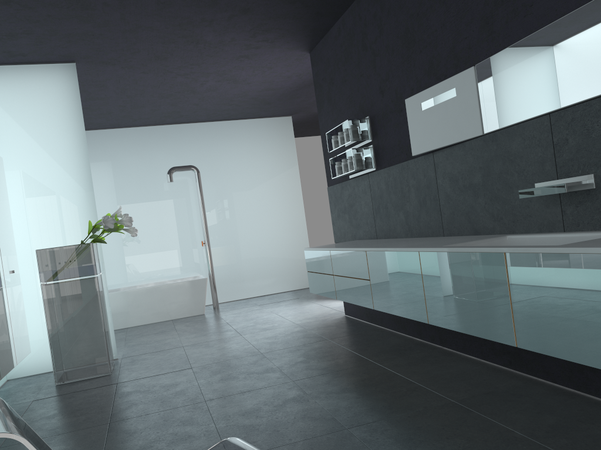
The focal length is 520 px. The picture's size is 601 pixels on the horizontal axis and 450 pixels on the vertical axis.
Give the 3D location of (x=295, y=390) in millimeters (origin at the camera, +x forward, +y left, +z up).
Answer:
(4347, 42, -1290)

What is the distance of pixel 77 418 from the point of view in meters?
4.41

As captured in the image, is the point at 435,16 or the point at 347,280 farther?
the point at 347,280

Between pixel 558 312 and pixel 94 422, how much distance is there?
357 cm

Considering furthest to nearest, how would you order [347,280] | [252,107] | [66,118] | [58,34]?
[252,107]
[66,118]
[58,34]
[347,280]

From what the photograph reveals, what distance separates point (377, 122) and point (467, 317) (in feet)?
9.90

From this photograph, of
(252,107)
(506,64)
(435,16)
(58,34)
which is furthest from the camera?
(252,107)

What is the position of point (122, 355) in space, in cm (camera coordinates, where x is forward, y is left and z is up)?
(679, 232, -156)

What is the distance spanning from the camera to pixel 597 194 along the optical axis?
310cm

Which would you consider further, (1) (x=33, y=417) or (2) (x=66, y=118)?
(2) (x=66, y=118)

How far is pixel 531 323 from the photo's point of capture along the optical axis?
9.00 ft

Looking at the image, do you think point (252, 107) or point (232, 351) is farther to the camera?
point (252, 107)

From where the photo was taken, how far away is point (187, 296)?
9.45 meters

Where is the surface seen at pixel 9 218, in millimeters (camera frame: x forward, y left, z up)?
(5757, 3217, 194)

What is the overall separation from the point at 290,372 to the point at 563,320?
9.49ft

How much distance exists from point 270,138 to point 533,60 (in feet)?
26.6

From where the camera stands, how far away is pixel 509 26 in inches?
143

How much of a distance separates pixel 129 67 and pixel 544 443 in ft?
21.3

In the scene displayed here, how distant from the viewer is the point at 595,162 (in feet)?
10.1

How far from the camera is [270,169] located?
1117cm

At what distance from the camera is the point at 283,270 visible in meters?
11.2

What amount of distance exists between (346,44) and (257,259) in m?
5.77

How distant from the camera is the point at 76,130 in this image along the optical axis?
256 inches
